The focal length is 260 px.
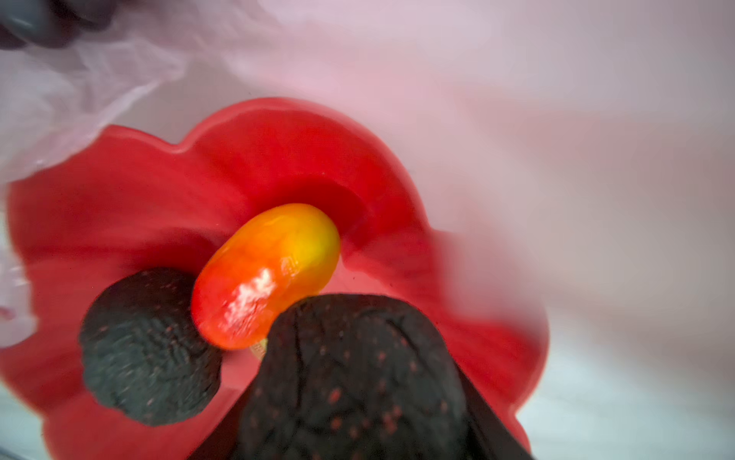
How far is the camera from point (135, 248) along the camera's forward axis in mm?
132

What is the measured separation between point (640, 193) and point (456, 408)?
0.482 ft

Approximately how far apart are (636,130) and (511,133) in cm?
5.7

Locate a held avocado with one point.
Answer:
(354,374)

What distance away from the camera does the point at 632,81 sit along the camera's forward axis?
11.5 centimetres

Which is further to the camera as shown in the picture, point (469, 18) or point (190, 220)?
point (190, 220)

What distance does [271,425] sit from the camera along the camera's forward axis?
5.6cm

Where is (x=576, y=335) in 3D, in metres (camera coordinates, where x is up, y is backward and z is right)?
(-0.066, -0.155, 0.132)

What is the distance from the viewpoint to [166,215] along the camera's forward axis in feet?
0.423

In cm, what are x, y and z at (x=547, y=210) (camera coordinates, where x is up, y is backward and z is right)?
(0.4, -13.4, 10.0)

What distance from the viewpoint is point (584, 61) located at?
0.375 feet

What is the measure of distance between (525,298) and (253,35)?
7.61 inches

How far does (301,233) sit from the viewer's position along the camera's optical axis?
0.361 feet

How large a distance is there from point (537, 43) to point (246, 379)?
0.248 meters

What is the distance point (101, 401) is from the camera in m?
0.120

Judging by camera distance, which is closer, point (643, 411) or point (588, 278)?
point (588, 278)

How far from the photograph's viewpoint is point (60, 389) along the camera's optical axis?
138 millimetres

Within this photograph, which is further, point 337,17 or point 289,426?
point 337,17
